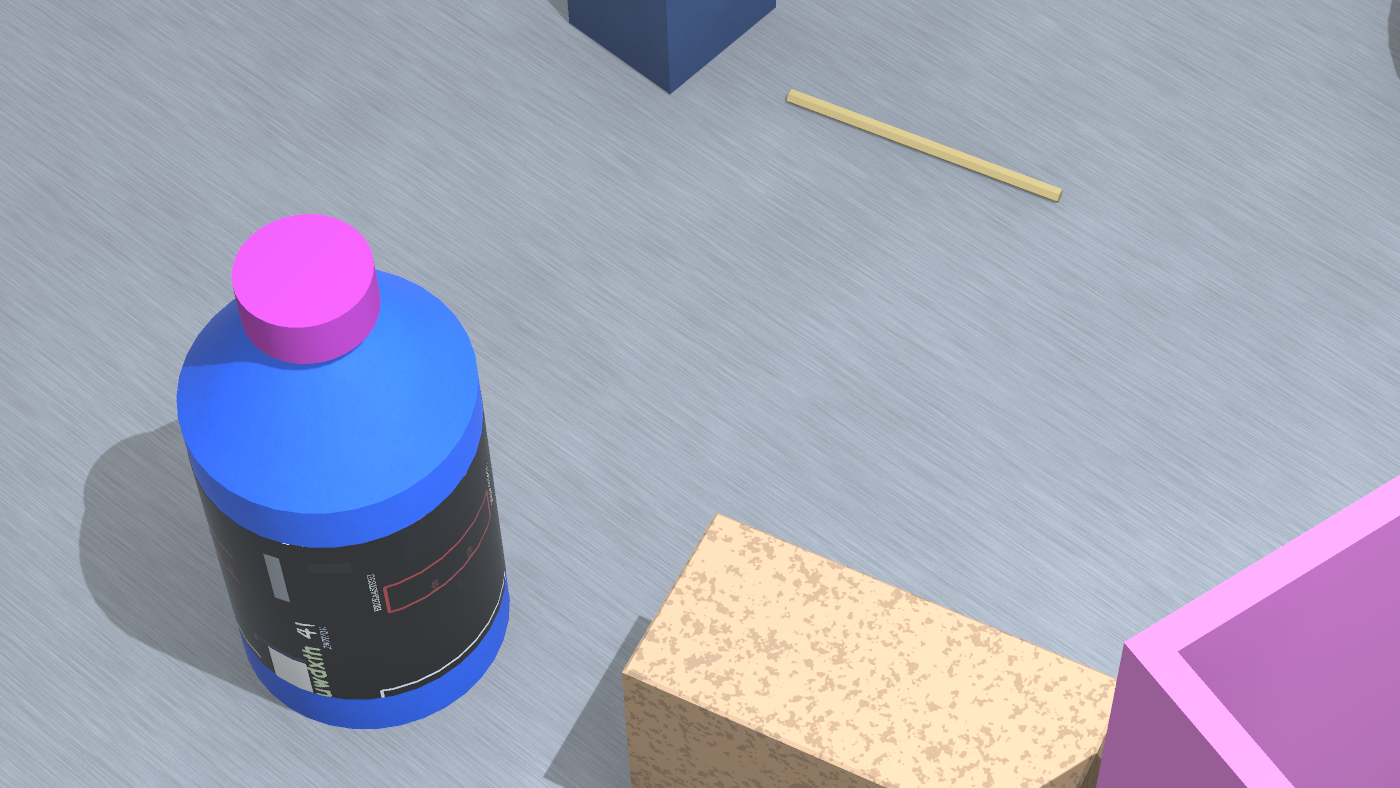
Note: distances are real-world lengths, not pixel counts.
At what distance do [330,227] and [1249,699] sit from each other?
0.215 m

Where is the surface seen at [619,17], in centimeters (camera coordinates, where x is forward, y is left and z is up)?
(83.1, 2.2, 10.4)

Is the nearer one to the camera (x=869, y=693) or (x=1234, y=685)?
(x=1234, y=685)

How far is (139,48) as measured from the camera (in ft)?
2.798

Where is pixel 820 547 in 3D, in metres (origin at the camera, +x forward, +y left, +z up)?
(0.753, -0.030, -0.039)

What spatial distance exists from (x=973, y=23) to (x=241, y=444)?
0.295 m

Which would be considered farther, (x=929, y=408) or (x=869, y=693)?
(x=929, y=408)

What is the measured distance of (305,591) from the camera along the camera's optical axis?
26.54 inches

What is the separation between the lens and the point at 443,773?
71.9 centimetres

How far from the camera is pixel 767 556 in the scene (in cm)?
66.7

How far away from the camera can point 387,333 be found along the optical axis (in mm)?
644

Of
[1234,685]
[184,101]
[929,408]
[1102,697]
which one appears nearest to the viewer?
[1234,685]

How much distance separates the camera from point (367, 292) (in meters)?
0.627

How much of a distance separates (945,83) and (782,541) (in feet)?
0.704

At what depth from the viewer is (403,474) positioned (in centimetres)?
64.8

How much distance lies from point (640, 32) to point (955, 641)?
0.799ft

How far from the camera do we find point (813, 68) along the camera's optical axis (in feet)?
2.768

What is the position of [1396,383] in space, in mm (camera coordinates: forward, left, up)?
(778, -181, 3)

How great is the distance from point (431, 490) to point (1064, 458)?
18.8 centimetres

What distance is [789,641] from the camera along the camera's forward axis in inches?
25.76

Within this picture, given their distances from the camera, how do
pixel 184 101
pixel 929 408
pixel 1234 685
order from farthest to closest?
pixel 184 101, pixel 929 408, pixel 1234 685

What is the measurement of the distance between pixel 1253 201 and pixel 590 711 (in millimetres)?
235

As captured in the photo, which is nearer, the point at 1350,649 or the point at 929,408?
the point at 1350,649
